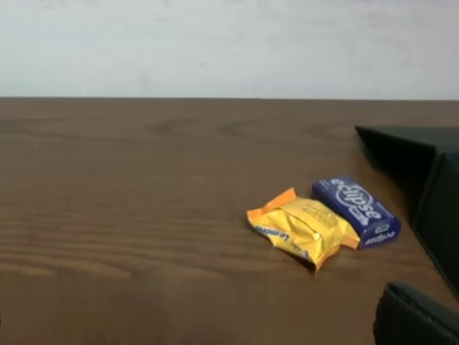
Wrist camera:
Operator: With the camera held level facing south, which way from centre lies the blue wrapper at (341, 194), east or west?
Robot: west
Operator: Scanning the photo from its right edge to its left, does the centre come after or before the blue wrapper?
Robot: after
